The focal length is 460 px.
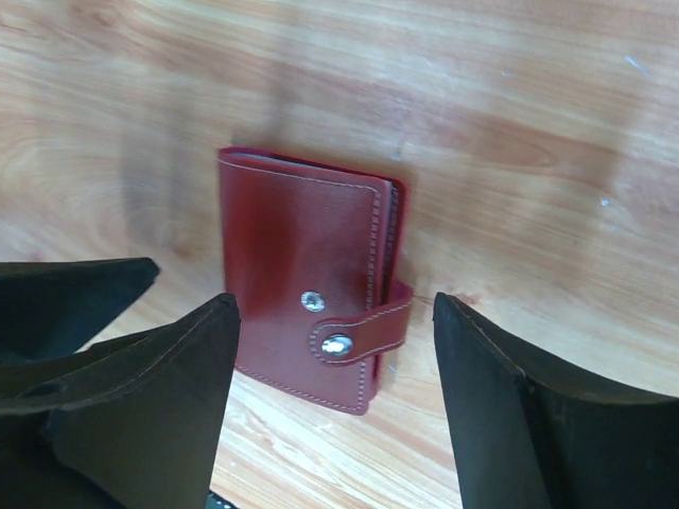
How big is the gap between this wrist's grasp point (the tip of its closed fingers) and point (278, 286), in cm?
3.9

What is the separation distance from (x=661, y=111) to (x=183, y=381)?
0.471 feet

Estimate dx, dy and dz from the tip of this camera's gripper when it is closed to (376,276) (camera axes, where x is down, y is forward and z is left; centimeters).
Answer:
(-0.9, 1.7, -2.1)

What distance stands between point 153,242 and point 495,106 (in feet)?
0.581

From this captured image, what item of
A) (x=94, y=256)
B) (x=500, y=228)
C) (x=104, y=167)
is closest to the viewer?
(x=500, y=228)

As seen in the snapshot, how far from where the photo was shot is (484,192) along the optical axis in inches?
6.11

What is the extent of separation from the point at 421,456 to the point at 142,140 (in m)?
0.197

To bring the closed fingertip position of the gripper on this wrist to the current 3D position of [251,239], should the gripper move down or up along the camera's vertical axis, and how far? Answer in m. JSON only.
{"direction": "up", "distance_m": 0.023}

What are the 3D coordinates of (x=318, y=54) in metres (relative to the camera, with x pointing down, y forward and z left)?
(-0.071, 0.162, 0.007)

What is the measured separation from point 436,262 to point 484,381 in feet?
0.262

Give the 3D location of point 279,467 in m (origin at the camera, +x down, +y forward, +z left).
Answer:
(0.121, 0.259, 0.034)

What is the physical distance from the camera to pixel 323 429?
233 millimetres

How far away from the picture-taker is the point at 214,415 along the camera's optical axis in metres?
0.121

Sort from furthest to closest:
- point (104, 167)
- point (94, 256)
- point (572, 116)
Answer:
point (94, 256), point (104, 167), point (572, 116)

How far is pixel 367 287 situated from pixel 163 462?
9.8 centimetres

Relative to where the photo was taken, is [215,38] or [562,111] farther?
[215,38]

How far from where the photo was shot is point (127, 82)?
203 millimetres

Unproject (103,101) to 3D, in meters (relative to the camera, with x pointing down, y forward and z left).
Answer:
(-0.073, 0.214, 0.112)

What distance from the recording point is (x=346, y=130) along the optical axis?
168mm

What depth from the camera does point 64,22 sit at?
20.6 cm

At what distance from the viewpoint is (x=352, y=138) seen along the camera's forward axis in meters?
0.168

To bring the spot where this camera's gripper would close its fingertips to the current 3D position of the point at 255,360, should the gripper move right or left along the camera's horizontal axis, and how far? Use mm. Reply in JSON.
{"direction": "left", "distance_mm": 31}

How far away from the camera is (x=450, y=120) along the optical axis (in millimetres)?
151

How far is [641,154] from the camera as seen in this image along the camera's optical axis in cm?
13.2

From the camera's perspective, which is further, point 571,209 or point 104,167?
point 104,167

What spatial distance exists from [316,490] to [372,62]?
222 mm

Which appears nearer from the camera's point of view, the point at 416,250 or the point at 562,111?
the point at 562,111
